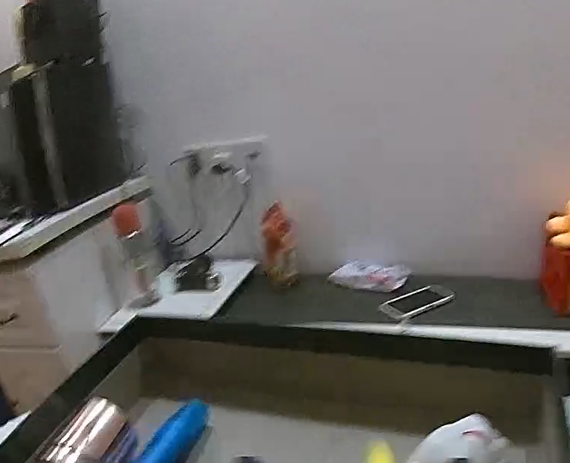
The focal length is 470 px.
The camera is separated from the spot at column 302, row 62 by 113.5 centimetres.
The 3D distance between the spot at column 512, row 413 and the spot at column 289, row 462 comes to 13.0 centimetres.
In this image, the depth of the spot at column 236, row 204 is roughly 129.2 centimetres.
